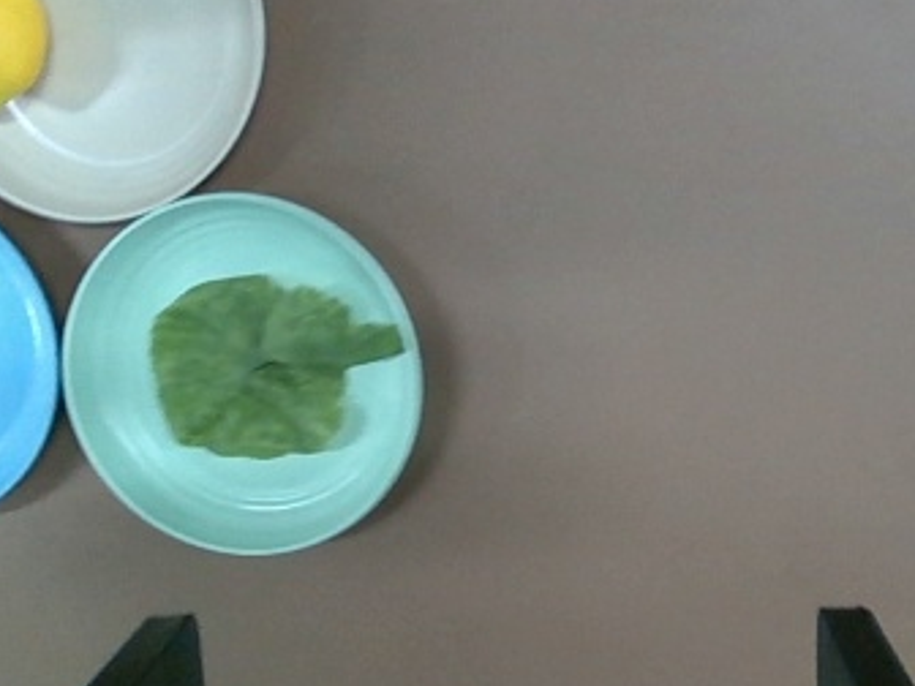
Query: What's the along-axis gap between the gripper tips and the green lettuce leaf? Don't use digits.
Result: forty centimetres
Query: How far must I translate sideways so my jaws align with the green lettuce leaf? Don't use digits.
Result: left: sixteen centimetres
